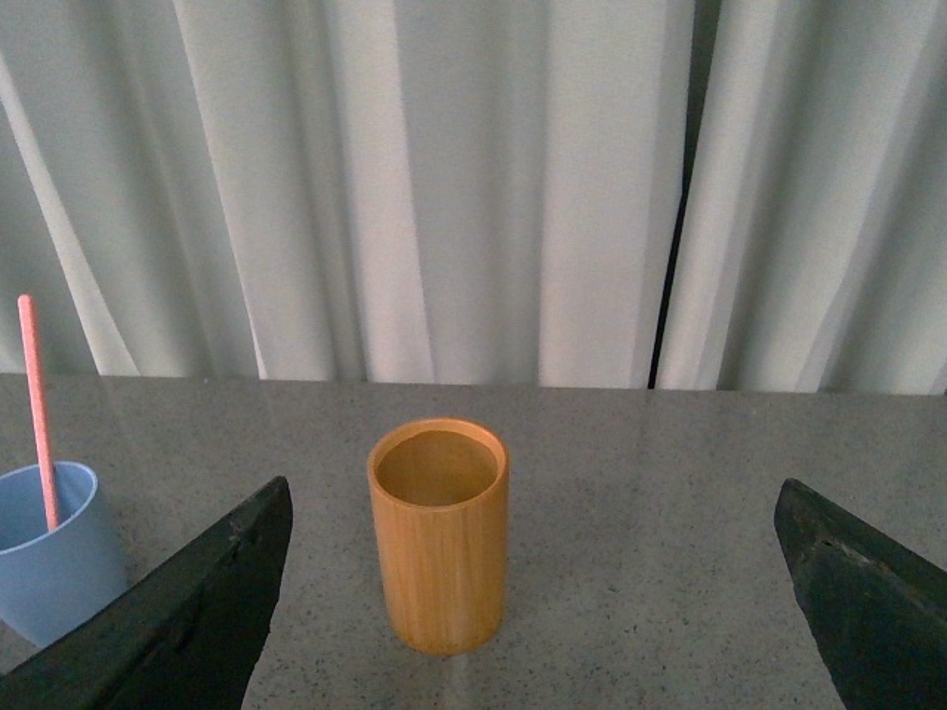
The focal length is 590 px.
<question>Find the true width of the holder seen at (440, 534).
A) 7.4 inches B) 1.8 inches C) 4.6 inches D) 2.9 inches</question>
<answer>D)</answer>
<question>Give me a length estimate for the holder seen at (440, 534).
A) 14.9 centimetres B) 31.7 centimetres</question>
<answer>A)</answer>
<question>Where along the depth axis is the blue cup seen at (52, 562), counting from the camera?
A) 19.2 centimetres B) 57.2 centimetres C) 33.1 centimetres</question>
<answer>C)</answer>
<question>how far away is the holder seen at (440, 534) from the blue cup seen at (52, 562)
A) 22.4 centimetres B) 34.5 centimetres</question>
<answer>A)</answer>
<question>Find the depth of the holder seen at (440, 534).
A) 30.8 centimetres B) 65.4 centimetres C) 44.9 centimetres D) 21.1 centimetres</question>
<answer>A)</answer>
